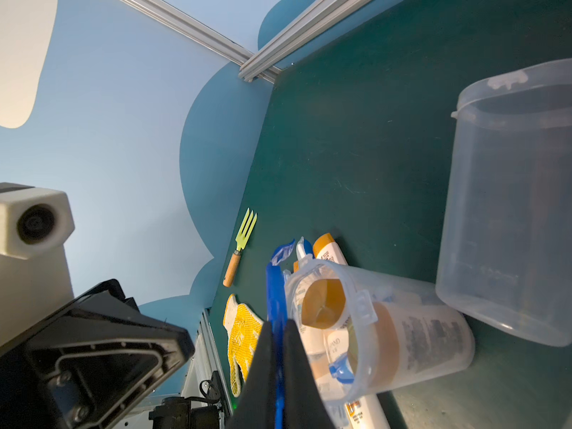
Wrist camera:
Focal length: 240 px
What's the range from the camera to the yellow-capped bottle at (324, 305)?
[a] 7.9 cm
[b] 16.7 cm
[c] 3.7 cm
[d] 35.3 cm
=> [b] 16.7 cm
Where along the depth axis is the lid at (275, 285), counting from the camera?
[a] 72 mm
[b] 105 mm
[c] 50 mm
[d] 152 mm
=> [b] 105 mm
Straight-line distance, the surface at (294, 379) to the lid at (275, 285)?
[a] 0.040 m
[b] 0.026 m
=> [a] 0.040 m
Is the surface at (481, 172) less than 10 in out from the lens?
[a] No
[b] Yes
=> [b] Yes
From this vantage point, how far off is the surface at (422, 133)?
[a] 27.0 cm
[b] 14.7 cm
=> [a] 27.0 cm
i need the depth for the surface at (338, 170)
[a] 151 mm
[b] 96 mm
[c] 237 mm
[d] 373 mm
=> [d] 373 mm
